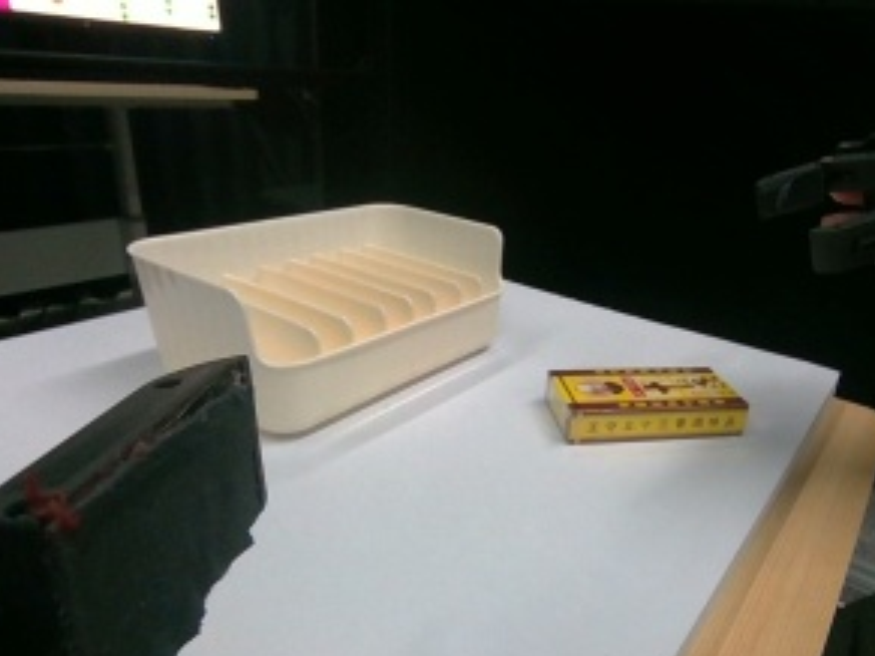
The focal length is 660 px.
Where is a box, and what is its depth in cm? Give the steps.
Location: (614, 404)
Endpoints: (551, 407), (744, 398)
Size in the image = √((744 - 551)² + (407 - 398)²) = 193 px
Actual size ≈ 12.7 cm
Depth = focal length · actual size / size in the image = 660 · 12.7 / 193 = 43.4 cm
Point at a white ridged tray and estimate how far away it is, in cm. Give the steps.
Location: (350, 293)
Endpoints: (156, 345), (501, 292)
Size in the image = √((501 - 156)² + (345 - 292)²) = 349 px
Actual size ≈ 23.4 cm
Depth = focal length · actual size / size in the image = 660 · 23.4 / 349 = 44.3 cm
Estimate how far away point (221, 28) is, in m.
1.716
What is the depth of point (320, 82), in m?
1.554
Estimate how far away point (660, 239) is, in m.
1.343
